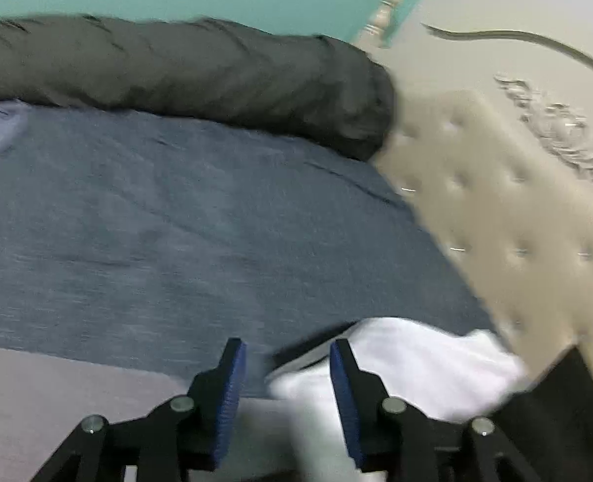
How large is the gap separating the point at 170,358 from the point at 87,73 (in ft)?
1.925

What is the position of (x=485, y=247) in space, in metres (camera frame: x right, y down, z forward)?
(0.367, 0.003, 0.509)

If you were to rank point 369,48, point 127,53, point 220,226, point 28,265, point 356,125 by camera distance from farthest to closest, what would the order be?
point 369,48 → point 356,125 → point 127,53 → point 220,226 → point 28,265

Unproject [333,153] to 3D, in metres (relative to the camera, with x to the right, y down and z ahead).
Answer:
(0.093, -0.219, 0.728)

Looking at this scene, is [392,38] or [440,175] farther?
[392,38]

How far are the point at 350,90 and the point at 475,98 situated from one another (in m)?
0.288

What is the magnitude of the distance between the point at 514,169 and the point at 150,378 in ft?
2.111

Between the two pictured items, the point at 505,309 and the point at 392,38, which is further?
the point at 392,38

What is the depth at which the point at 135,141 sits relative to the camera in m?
0.465

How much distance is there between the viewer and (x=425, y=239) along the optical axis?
1.927ft

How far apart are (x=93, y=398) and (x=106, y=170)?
1.117ft

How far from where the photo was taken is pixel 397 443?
0.207ft

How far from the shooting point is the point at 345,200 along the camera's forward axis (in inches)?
22.90

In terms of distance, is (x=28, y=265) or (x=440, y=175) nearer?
(x=28, y=265)

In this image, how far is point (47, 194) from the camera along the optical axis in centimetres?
30.3

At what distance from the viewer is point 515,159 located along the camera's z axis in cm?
45.4

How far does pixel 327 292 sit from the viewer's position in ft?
1.275

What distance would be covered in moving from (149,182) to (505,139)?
0.640 meters

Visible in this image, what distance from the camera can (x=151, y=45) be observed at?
1.647ft

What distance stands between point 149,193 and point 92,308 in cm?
20.0

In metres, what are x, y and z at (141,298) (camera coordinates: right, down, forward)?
(-0.158, 0.056, 0.276)

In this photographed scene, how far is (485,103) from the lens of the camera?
50.6 cm

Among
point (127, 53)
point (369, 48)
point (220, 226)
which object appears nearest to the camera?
point (220, 226)
